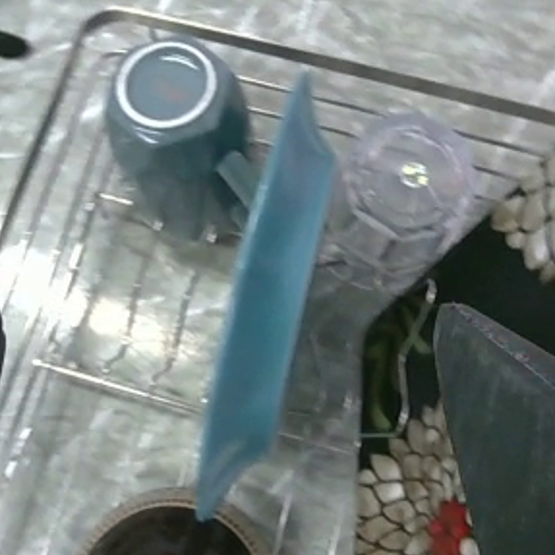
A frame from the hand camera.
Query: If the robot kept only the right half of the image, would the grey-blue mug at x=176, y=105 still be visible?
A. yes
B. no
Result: B
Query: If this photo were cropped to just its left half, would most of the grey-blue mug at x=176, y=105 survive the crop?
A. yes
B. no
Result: A
